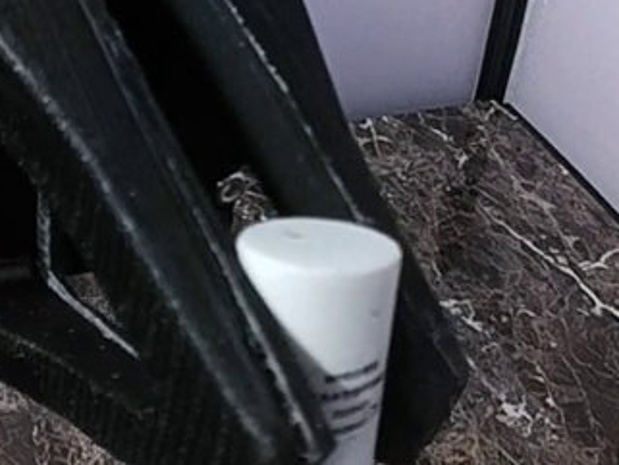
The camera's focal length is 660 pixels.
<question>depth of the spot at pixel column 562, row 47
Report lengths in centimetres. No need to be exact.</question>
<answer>74</answer>
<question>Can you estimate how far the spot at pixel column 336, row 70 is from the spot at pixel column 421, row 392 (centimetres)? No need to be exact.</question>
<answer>74</answer>
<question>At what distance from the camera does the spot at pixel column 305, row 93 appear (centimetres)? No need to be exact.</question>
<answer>8</answer>
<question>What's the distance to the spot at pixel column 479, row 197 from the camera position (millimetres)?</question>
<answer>673</answer>
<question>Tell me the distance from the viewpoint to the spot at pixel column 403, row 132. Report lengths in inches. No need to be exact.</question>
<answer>30</answer>
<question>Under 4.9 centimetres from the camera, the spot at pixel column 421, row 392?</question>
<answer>no</answer>
